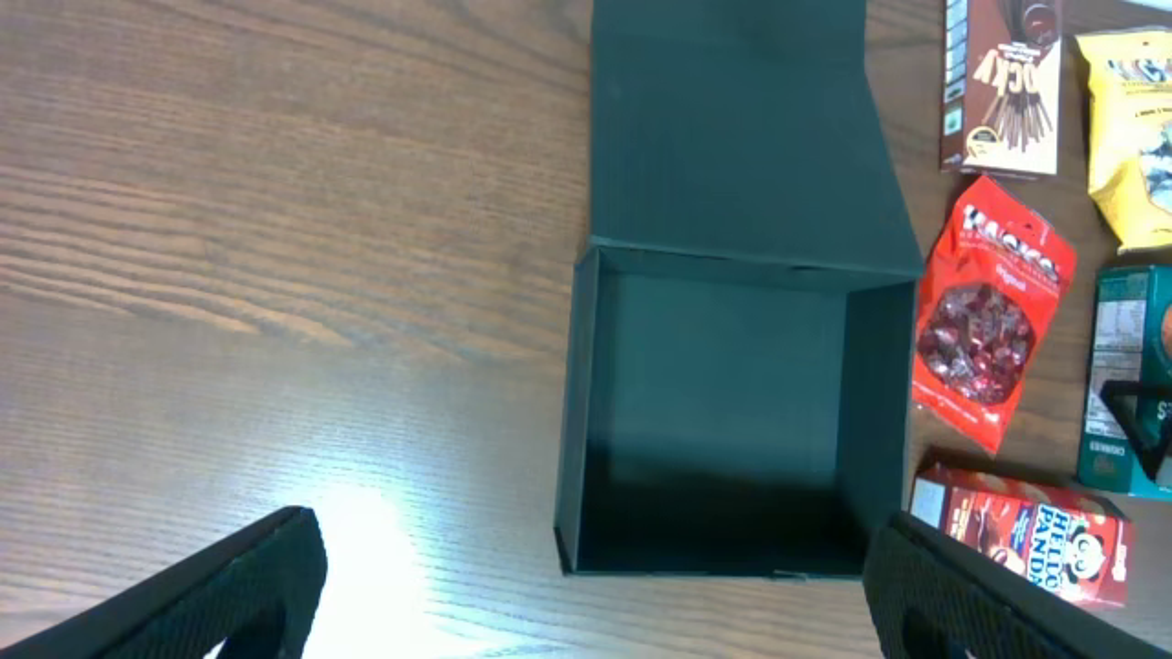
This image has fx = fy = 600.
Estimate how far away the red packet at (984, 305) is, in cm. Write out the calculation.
True size: about 16.4 cm
Endpoints: (937, 414), (1027, 208)
Size in the image = sqrt((1027 - 937)^2 + (414 - 208)^2) = 225 px
Depth = focal length * true size / size in the image = 600 * 16.4 / 225 = 43.7 cm
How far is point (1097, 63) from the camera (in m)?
0.430
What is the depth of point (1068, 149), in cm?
45.1
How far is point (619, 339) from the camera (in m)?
0.404
